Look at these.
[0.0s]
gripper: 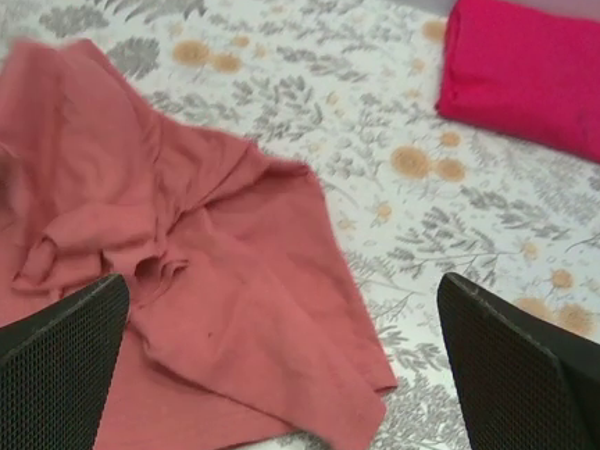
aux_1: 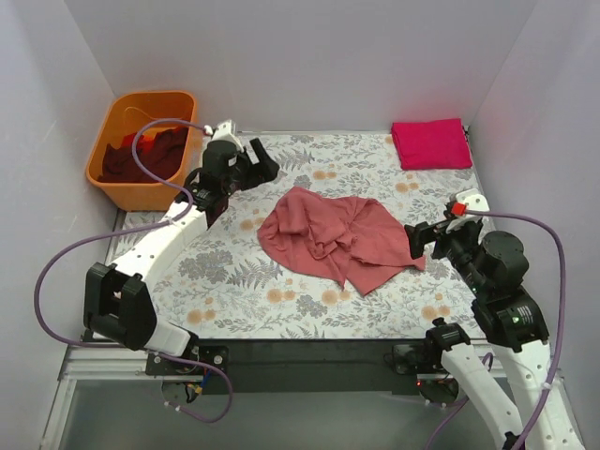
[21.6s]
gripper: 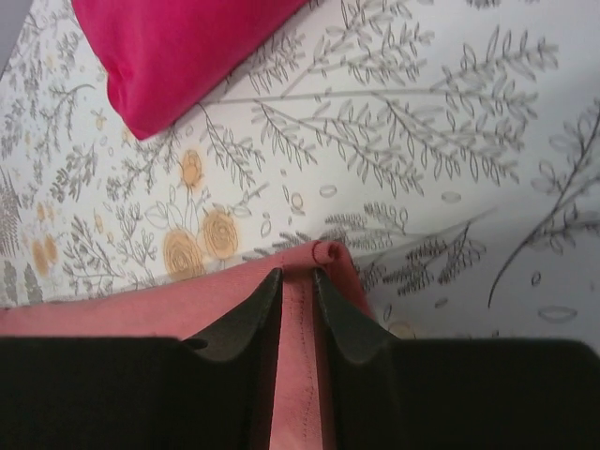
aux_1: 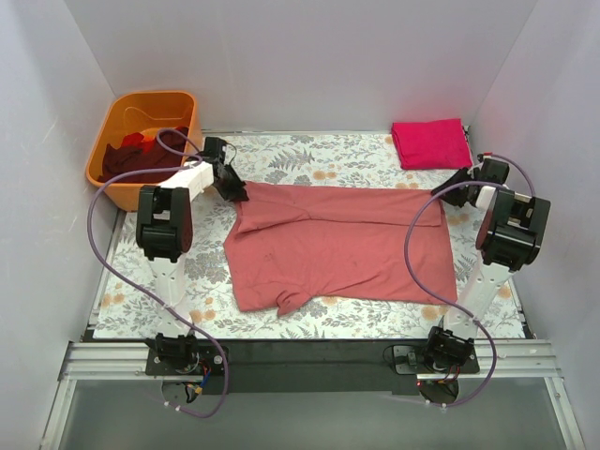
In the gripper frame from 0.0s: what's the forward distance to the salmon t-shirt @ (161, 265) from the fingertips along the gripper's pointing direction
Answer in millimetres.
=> Approximately 167 mm.
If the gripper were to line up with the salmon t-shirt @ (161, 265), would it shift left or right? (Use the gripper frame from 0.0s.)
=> Left.
